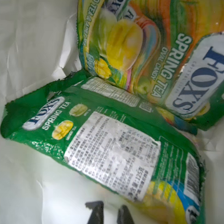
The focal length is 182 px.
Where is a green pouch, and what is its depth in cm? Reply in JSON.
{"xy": [116, 154], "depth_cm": 12.9}
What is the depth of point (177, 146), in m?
0.146
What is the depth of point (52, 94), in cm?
17.8
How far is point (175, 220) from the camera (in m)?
0.110
